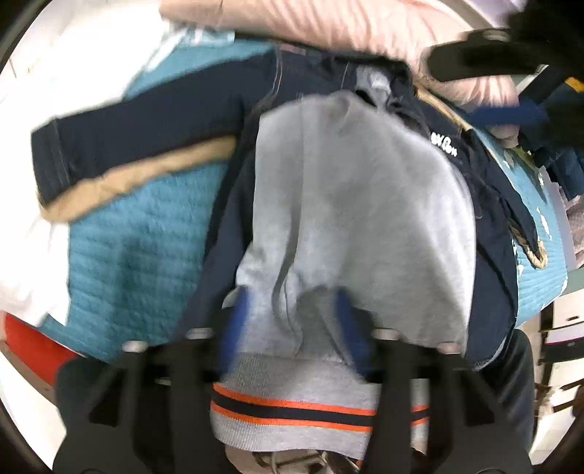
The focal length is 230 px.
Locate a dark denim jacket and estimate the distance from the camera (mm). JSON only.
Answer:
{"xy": [153, 124], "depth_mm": 197}

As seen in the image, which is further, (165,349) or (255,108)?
(255,108)

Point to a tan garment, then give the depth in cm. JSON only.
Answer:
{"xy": [139, 179], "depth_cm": 19.2}

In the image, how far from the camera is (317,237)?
12.8 cm

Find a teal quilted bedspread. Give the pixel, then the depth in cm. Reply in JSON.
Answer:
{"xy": [120, 263], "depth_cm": 17.3}

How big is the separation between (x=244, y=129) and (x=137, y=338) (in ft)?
0.758

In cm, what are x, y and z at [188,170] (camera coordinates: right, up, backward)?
(-11.0, 7.2, -21.4)

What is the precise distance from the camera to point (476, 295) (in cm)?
22.8

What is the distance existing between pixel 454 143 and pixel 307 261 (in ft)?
1.349

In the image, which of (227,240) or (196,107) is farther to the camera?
(196,107)

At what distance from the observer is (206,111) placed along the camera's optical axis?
205 mm

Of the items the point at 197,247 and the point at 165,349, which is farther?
the point at 197,247

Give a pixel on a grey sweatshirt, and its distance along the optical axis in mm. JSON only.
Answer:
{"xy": [361, 226], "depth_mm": 126}

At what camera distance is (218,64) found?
9.71 inches

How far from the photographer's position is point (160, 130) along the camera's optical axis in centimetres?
19.5

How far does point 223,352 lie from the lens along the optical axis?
0.217 feet

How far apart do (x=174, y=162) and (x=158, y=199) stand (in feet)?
0.138

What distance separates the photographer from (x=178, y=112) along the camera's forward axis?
20.3 centimetres

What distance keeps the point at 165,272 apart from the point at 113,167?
0.450 feet

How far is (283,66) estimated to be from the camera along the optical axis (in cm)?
27.6

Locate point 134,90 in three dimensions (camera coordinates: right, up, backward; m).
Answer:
(-0.264, 0.247, -0.244)
